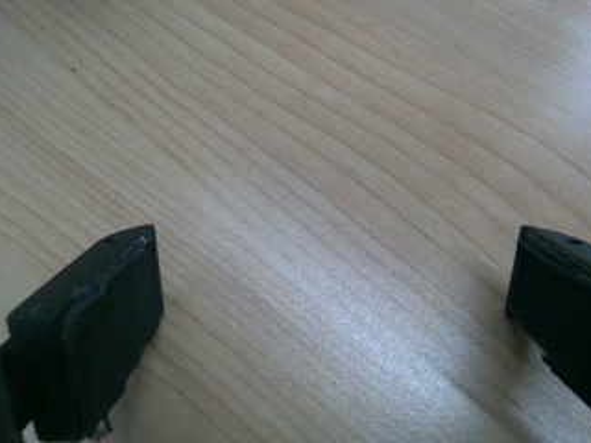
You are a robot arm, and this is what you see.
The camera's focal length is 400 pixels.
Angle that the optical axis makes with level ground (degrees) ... 63
